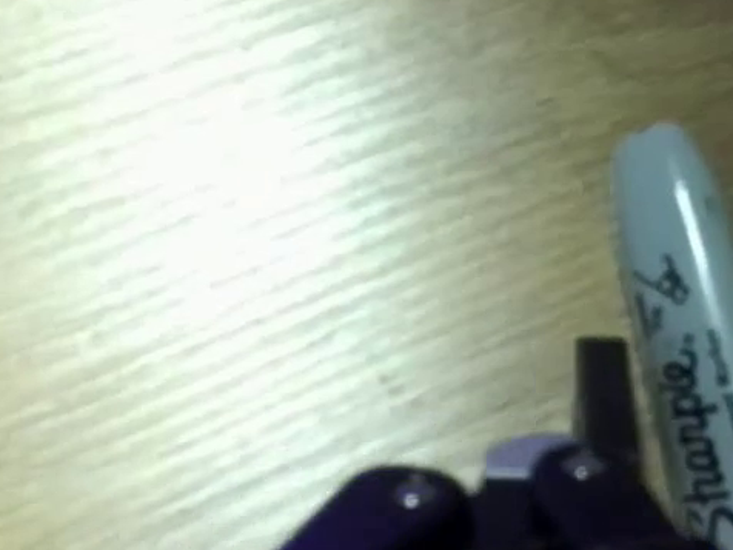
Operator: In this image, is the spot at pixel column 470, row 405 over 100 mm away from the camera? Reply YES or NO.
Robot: YES
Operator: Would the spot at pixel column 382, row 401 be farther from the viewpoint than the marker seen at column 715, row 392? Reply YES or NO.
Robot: YES
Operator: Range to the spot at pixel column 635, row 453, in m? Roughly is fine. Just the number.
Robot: 0.13
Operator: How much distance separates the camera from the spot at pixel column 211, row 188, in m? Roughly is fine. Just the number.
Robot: 0.21
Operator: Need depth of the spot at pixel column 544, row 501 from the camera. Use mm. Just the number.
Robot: 118
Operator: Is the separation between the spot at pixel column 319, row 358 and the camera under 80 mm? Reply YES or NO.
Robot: NO
